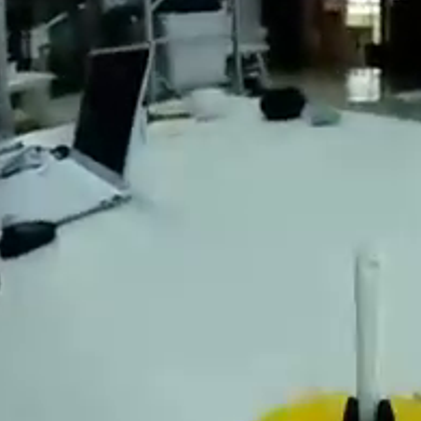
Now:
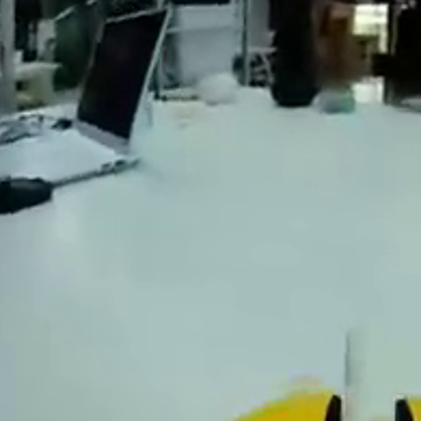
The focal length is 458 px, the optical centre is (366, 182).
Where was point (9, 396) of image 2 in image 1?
out of view
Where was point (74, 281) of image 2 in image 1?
[84, 325]
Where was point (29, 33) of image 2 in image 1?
[22, 39]
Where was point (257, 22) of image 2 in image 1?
[249, 20]
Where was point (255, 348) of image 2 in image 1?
[247, 385]
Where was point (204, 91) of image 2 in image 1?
[194, 108]
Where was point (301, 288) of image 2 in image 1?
[286, 324]
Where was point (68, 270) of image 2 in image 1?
[77, 314]
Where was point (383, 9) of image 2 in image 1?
out of view
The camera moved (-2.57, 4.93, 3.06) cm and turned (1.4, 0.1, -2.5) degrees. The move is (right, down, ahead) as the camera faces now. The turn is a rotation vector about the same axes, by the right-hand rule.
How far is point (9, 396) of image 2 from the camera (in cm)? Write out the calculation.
Match in image 1: out of view, so can't triangulate
Estimated depth ≈ 19.9 cm
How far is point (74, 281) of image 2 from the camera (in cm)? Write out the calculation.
Match in image 1: (84, 325)
Lens distortion: too large to triangulate
Estimated depth ≈ 33.8 cm
